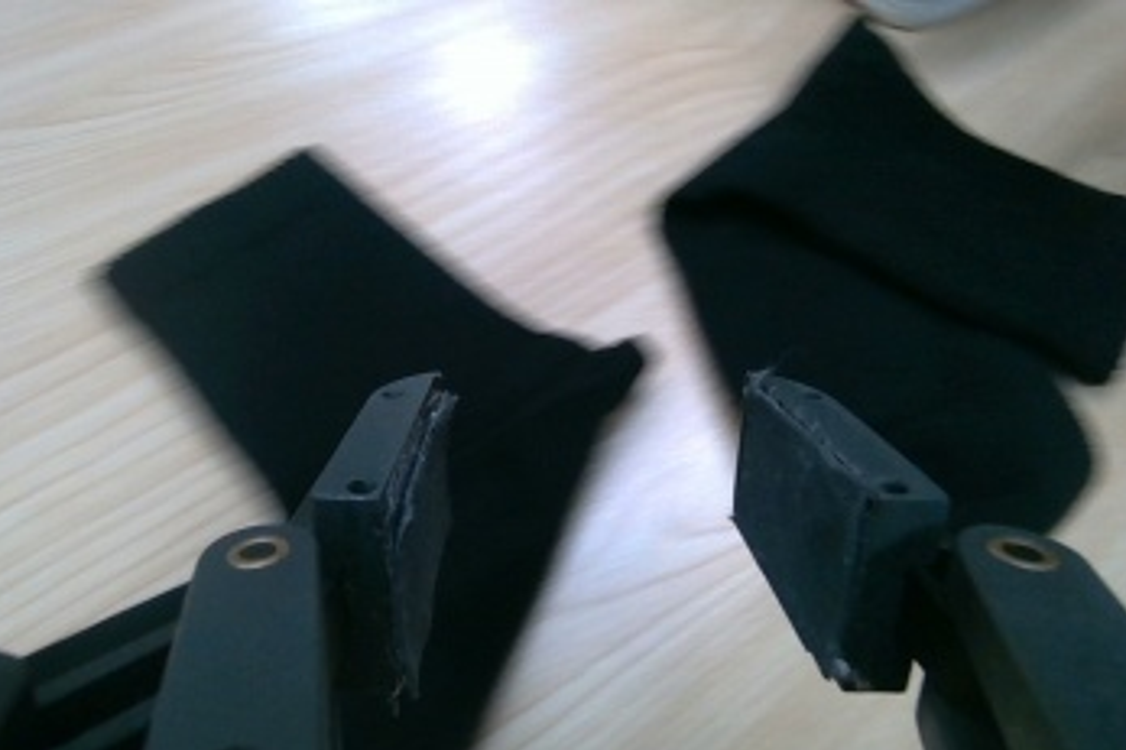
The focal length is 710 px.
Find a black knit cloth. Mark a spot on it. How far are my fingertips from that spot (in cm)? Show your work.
Where the fingertips would meet: pixel (579, 436), depth ≈ 11.4 cm
Black knit cloth: pixel (906, 267), depth ≈ 19.5 cm
Ahead = object depth - fingertip depth = 19.5 - 11.4 = 8.1 cm
Right of the fingertips ≈ 9.8 cm
Down from the fingertips ≈ -4.2 cm
Total distance = √(ahead² + right² + down²) = √(8.1² + 9.8² + (-4.2)²) = 13.4 cm
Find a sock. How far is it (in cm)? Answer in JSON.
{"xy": [287, 297], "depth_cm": 19.2}
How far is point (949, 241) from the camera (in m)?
0.201
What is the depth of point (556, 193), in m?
0.215
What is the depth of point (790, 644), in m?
0.143
